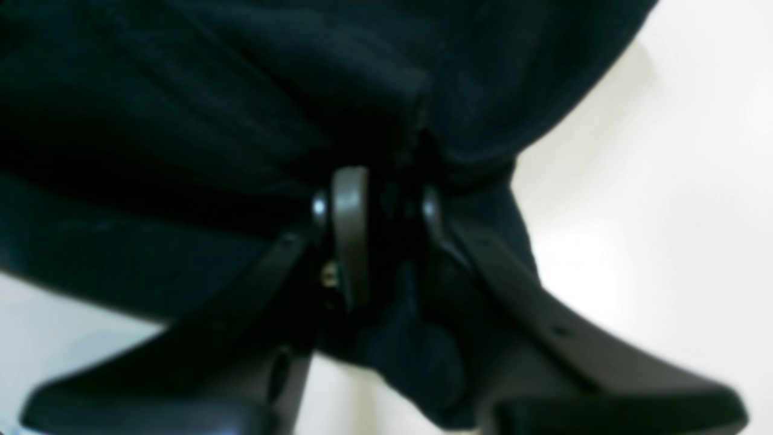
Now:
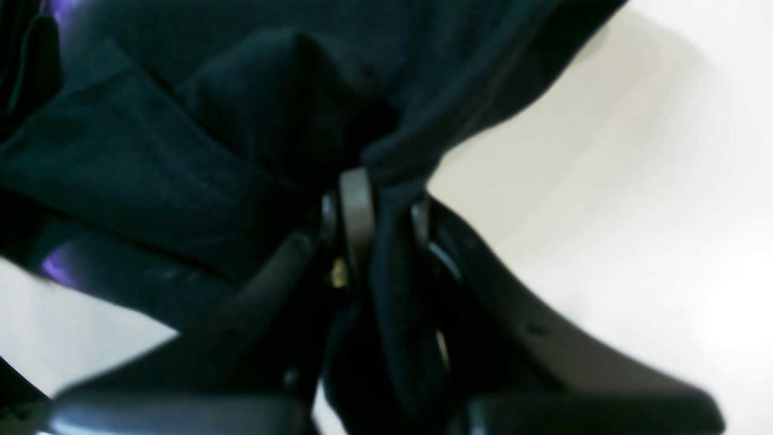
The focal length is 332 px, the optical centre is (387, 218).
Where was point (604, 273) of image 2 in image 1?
[573, 259]
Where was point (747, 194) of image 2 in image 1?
[671, 209]
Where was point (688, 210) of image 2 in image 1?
[635, 215]
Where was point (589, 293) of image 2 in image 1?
[560, 274]
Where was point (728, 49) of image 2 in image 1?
[677, 99]
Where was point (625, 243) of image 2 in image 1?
[591, 235]
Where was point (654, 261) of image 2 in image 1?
[608, 252]
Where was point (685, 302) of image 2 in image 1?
[622, 286]
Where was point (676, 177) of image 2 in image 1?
[631, 188]
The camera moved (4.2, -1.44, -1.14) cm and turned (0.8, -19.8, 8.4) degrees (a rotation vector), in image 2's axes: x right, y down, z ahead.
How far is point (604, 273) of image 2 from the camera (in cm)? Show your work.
In image 1: (573, 259)
Lens distortion: small
Corrected for the turn = (573, 259) rotated by (-0.8, 19.8, -8.4) degrees = (777, 231)
Parallax in x = 777 − 604 = 173 px
Pixels from centre = 777 − 387 = 390 px
Depth = (focal length × move right − pixels from centre × move ahead) ÷ parallax = (332 × 4.2 − 390 × (-1.14)) ÷ 173 = (1394.4 − (-444.6)) ÷ 173 = 1839 ÷ 173 = 10.6 cm
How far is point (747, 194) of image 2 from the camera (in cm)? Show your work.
In image 1: (671, 209)
Lens distortion: small
Corrected for the turn = (671, 209) rotated by (-0.8, 19.8, -8.4) degrees = (961, 135)
Parallax in x = 961 − 747 = 214 px
Pixels from centre = 961 − 387 = 574 px
Depth = (focal length × move right − pixels from centre × move ahead) ÷ parallax = (332 × 4.2 − 574 × (-1.14)) ÷ 214 = (1394.4 − (-654.36)) ÷ 214 = 2048.76 ÷ 214 = 9.6 cm
